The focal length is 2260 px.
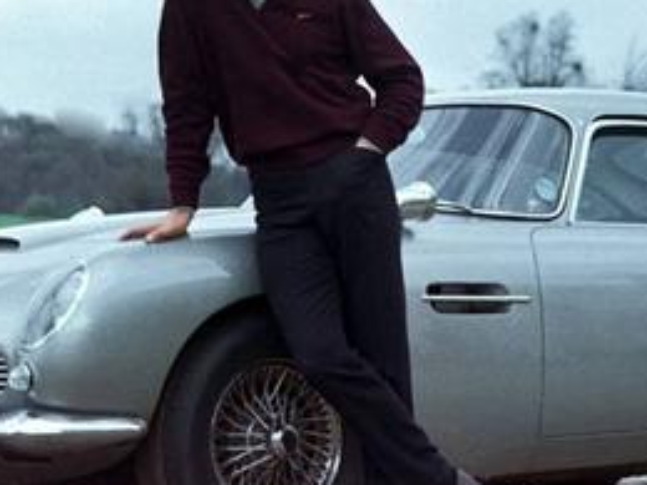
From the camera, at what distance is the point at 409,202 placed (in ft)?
23.3

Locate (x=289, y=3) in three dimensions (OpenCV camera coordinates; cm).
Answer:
(-10, -71, 674)

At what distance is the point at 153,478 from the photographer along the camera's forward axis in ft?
21.8

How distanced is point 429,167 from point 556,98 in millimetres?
591

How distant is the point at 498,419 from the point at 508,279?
46 cm

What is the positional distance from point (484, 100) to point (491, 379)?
1.18 m

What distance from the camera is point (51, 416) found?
6.47 metres

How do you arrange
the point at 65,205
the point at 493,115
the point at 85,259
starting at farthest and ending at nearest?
the point at 65,205
the point at 493,115
the point at 85,259

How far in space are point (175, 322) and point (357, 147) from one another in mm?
740

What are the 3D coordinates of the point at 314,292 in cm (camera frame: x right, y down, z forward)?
(-3, 15, 667)

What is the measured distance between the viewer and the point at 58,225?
7.27 metres

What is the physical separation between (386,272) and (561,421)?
121 centimetres

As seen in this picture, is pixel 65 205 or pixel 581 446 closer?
pixel 581 446

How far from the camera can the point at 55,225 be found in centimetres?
727

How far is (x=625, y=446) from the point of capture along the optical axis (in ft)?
25.9

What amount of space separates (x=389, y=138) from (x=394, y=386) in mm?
756

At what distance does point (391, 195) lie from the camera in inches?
266

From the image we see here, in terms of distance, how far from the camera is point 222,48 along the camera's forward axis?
6.76 m

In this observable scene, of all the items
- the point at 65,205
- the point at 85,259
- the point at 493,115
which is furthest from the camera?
the point at 65,205

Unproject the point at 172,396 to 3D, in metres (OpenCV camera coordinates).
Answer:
(-0.44, 0.45, 6.66)

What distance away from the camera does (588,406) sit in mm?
7706
